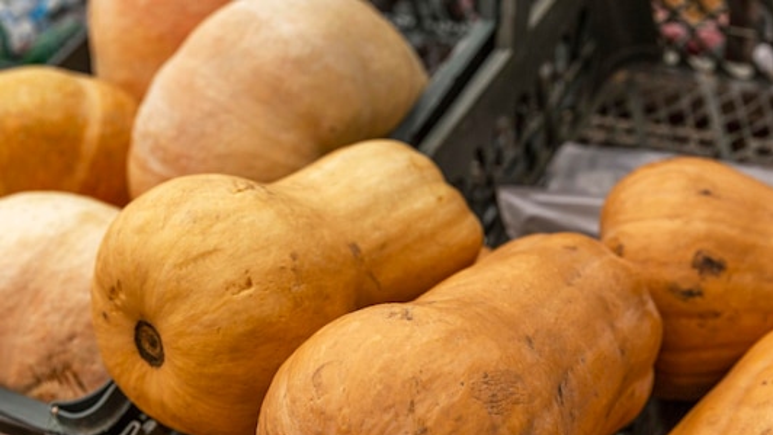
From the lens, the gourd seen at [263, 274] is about 76.1 centimetres away.
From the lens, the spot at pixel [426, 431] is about 67.9 centimetres away.
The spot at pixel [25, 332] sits 92.2 centimetres from the camera.
